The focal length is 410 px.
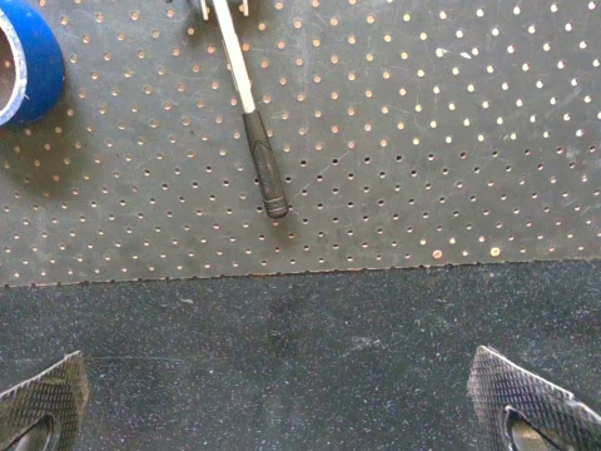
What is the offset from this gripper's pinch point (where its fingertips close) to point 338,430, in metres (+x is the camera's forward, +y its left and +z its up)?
(0.144, -0.027, -0.090)

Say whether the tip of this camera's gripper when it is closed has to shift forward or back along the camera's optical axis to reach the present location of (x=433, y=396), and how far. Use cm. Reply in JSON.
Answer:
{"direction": "forward", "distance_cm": 16.1}

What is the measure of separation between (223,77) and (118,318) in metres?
0.212

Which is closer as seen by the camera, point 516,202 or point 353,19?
point 353,19

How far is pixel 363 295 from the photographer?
34.5 cm

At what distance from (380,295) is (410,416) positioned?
112 mm

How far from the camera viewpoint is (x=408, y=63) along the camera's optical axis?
301 mm

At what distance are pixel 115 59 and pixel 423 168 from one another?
24.9 cm

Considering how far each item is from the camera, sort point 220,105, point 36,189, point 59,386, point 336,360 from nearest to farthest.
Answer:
point 59,386 → point 336,360 → point 220,105 → point 36,189

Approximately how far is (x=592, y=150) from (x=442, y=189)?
117 millimetres

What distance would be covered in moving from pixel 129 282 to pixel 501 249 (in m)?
0.337

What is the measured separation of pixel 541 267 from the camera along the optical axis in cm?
36.7

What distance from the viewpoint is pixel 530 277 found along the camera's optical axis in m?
0.356

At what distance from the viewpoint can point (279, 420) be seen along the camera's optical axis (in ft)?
0.816

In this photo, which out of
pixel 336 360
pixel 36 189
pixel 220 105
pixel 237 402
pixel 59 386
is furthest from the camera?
pixel 36 189

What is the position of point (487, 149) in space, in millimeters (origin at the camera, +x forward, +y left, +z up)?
(328, -146, 59)

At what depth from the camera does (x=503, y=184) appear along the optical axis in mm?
341

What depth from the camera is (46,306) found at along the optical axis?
0.348 m

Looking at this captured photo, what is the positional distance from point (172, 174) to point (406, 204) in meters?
0.195

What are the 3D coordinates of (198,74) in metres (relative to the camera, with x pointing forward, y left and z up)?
(0.299, 0.075, 0.111)

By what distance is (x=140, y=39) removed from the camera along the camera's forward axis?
0.288m

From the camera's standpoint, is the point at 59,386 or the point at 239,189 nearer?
the point at 59,386

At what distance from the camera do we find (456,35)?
0.965 ft

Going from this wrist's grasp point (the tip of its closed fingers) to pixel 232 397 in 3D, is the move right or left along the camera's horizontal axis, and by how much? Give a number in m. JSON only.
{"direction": "left", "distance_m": 0.040}

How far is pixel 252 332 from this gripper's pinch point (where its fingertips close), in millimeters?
222

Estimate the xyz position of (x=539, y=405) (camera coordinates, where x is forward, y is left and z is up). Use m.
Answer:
(0.077, -0.044, -0.033)

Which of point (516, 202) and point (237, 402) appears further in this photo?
point (516, 202)
